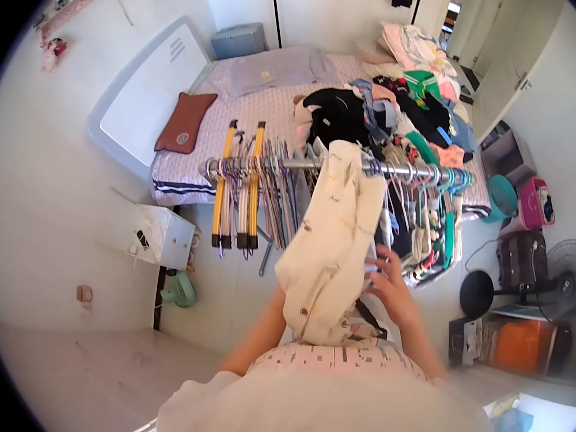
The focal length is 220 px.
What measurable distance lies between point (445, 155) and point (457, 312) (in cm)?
96.6

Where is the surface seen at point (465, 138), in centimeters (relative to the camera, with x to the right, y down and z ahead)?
(98.8, -44.6, 89.1)

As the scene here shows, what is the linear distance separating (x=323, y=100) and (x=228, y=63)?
0.946 meters

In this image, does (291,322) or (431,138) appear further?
(431,138)

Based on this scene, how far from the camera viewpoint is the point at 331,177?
40.6 centimetres

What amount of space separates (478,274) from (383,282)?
1470 millimetres

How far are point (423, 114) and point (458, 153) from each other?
27.8cm

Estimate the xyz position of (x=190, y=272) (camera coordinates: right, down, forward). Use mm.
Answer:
(-682, 388, 1401)

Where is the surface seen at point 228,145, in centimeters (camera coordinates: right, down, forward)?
(-17.8, -20.6, 61.0)

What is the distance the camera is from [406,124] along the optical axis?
87.8 cm

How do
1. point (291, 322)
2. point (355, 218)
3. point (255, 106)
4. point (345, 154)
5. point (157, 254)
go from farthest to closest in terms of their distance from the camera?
point (255, 106), point (157, 254), point (345, 154), point (355, 218), point (291, 322)

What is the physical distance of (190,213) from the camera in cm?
154.2

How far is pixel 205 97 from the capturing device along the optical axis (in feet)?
3.934

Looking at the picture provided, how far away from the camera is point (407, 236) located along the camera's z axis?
54.2 cm

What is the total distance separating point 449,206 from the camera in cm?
49.9

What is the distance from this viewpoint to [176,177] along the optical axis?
1.077 metres

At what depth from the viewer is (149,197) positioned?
112.1 centimetres

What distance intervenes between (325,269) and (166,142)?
4.024 ft

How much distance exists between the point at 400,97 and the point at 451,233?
2.686 feet

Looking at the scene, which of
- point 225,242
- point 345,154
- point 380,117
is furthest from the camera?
point 380,117

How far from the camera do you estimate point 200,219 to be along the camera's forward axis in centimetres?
140.4

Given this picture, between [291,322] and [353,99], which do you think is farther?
[353,99]
